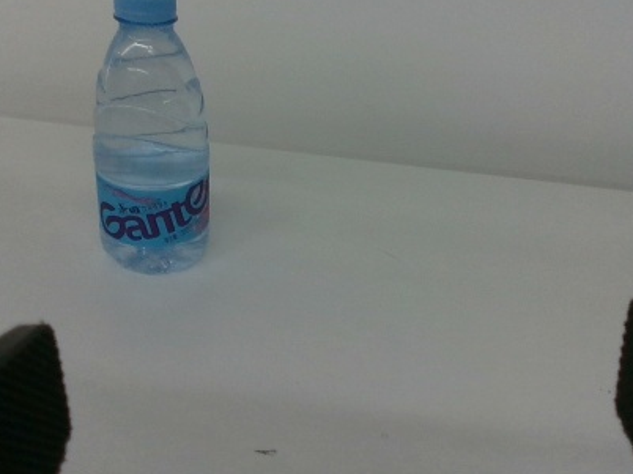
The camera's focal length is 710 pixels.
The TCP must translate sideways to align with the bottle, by 9.6 cm left.
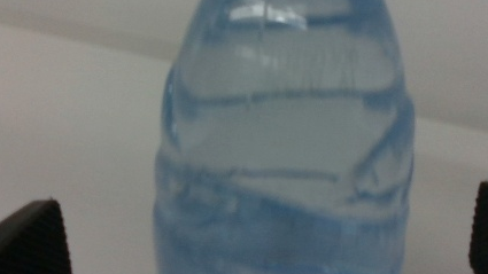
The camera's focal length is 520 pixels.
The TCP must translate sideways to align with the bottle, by 2.3 cm right.
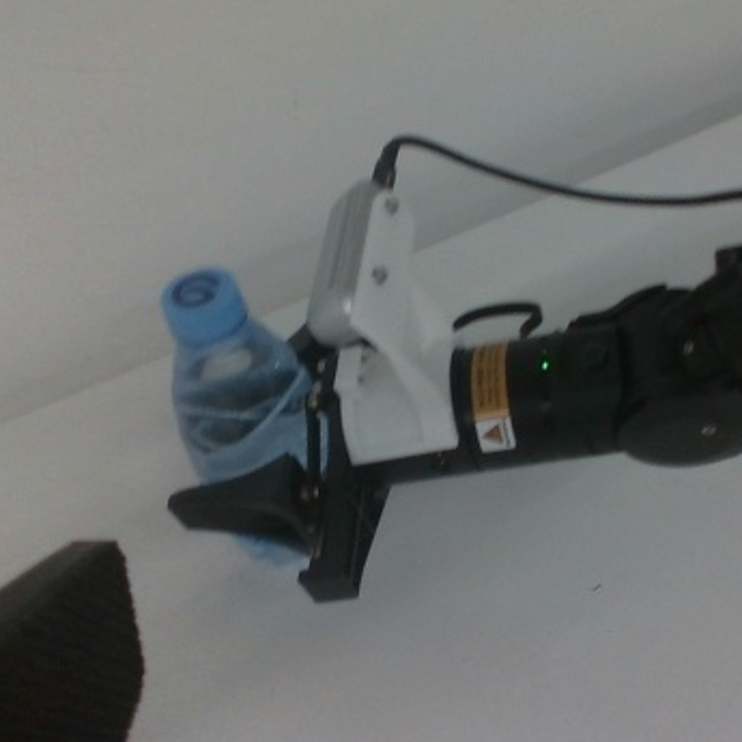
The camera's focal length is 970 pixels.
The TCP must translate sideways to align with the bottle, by 10.2 cm left.
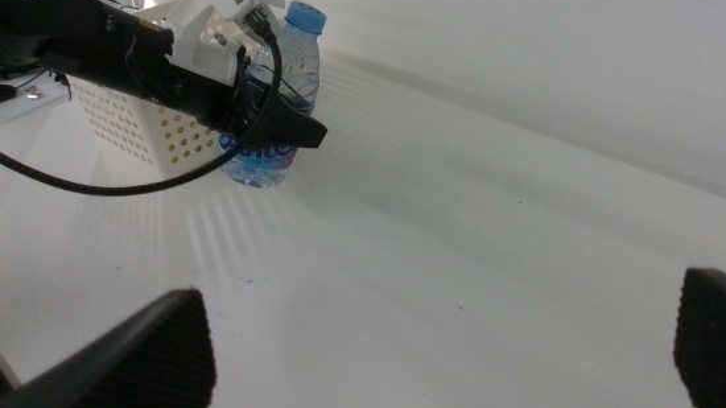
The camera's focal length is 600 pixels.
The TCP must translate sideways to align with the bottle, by 15.0 cm left.
